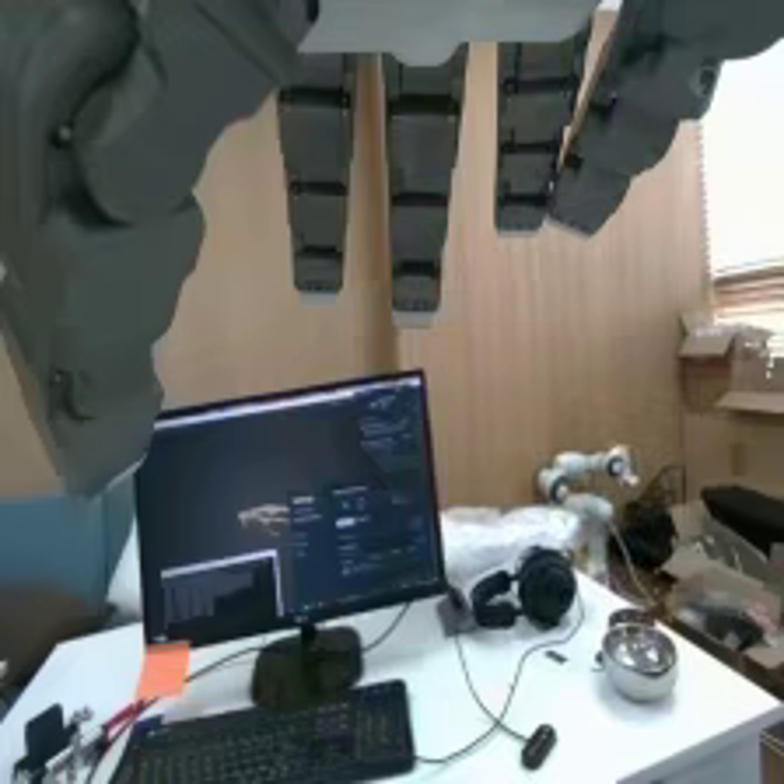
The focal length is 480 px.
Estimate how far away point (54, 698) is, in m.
0.924
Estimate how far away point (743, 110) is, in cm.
313.8
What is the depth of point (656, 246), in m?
3.174
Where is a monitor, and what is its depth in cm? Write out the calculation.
Pixel: (292, 509)
Edges: (141, 536), (430, 486)
Size in pixels = sqrt((430 - 141)^2 + (536 - 486)^2) = 293 px
Actual size ≈ 53.2 cm
Depth = focal length * actual size / size in pixels = 480 * 53.2 / 293 = 87.2 cm
